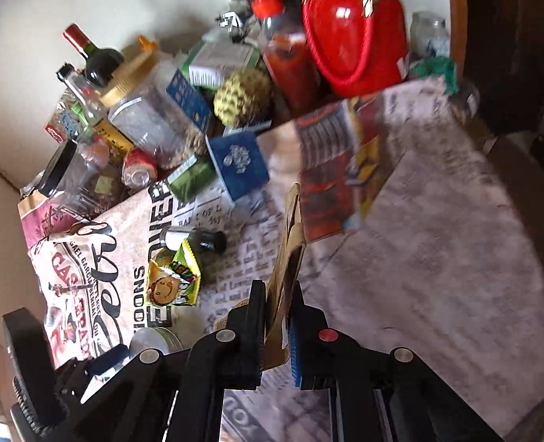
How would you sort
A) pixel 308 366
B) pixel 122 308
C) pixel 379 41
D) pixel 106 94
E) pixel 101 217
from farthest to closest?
pixel 101 217
pixel 122 308
pixel 106 94
pixel 379 41
pixel 308 366

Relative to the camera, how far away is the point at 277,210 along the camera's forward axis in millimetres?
233

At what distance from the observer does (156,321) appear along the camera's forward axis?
233 mm

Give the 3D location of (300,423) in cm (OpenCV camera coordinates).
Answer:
(2.3, 16.1, 14.3)

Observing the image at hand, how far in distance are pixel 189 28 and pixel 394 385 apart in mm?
607

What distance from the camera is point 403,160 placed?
0.671 feet

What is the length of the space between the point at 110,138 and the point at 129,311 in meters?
0.27

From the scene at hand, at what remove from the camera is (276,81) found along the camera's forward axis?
0.873ft

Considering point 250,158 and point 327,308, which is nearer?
point 327,308

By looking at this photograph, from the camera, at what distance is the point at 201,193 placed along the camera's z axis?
0.28m

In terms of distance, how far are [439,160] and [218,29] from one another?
17.24 inches

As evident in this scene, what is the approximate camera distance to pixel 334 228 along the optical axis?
8.07 inches

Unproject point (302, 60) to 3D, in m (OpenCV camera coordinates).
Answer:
(0.035, -0.182, 0.231)

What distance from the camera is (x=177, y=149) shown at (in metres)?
0.31

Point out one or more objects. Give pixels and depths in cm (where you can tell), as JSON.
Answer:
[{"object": "red jug", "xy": [353, 35], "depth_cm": 16.1}, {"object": "flat brown paper bag", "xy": [290, 252]}]

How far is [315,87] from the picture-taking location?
0.26 metres

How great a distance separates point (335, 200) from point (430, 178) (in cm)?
9.6

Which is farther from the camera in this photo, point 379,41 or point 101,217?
point 101,217
